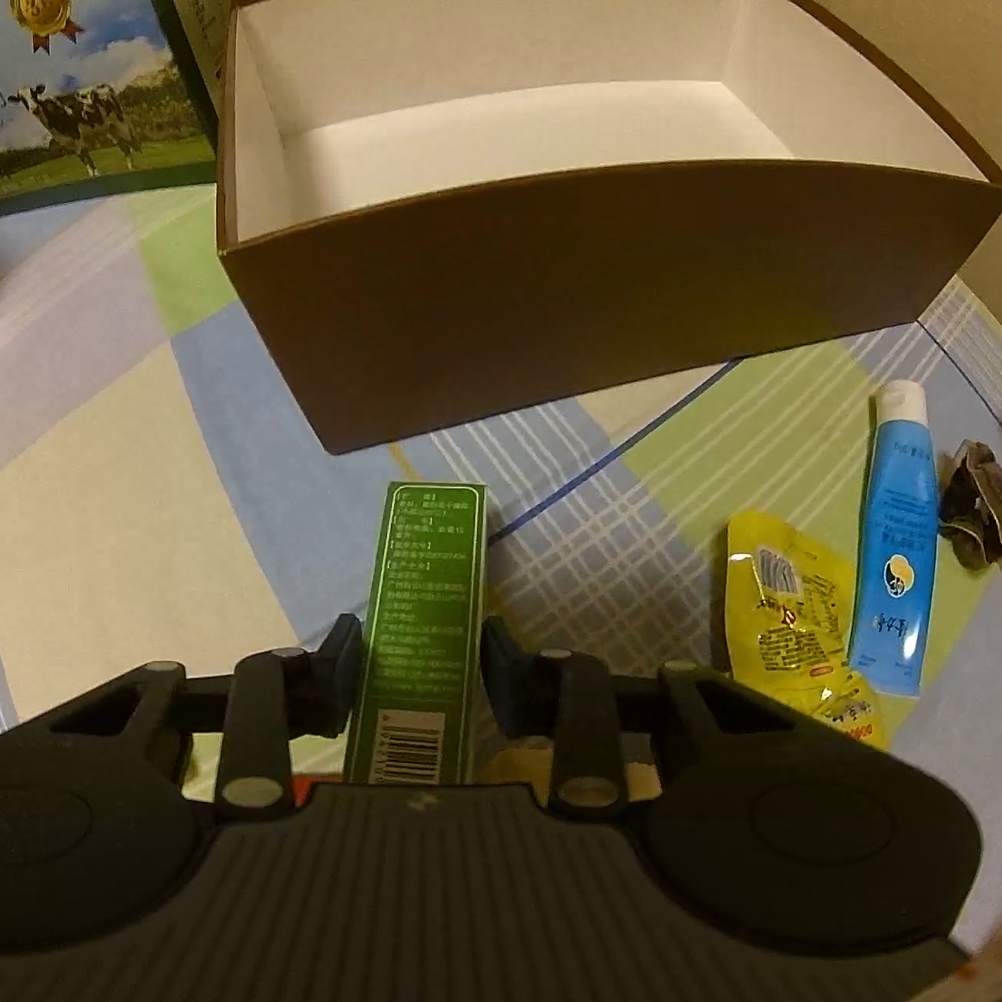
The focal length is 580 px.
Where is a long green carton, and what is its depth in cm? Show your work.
Location: (426, 617)
Endpoints: (364, 627), (479, 640)
Size in pixels = √((479 − 364)² + (640 − 627)²) = 116 px
True size ≈ 2.9 cm
Distance = focal length × true size ÷ size in pixels = 580 × 2.9 ÷ 116 = 14.5 cm
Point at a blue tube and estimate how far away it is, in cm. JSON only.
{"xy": [896, 531], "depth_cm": 18.4}
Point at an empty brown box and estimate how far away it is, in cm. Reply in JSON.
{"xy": [591, 324], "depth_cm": 18.6}
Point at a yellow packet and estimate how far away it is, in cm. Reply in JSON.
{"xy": [787, 593], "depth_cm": 17.4}
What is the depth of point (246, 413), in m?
0.246
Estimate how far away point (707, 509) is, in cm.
21.1
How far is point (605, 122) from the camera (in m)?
0.302
